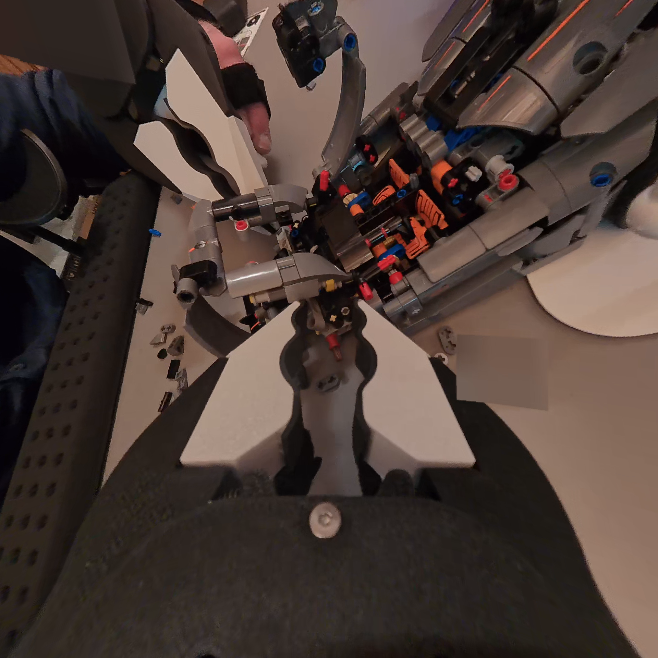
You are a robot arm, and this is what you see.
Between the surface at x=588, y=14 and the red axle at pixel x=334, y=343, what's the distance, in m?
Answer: 0.155m
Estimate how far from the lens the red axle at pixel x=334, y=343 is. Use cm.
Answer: 16.2cm
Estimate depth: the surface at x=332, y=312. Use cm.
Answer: 14.8cm
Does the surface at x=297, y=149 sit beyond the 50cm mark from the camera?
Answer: no
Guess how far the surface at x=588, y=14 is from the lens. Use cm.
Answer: 9.0cm
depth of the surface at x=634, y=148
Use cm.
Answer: 9.7cm
